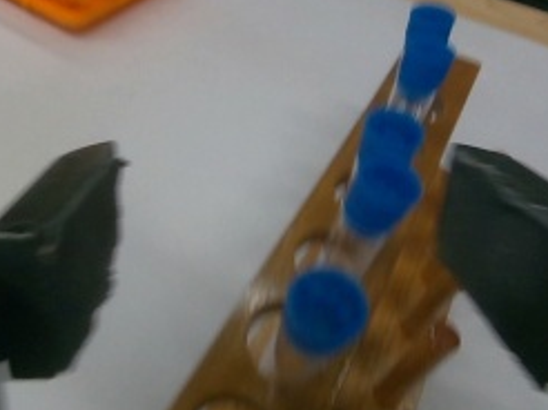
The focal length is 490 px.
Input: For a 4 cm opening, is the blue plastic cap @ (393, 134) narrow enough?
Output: Yes
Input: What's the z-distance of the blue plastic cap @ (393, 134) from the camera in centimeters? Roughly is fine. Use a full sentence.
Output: Relative to the camera, the blue plastic cap @ (393, 134) sits at a depth of 13 cm.
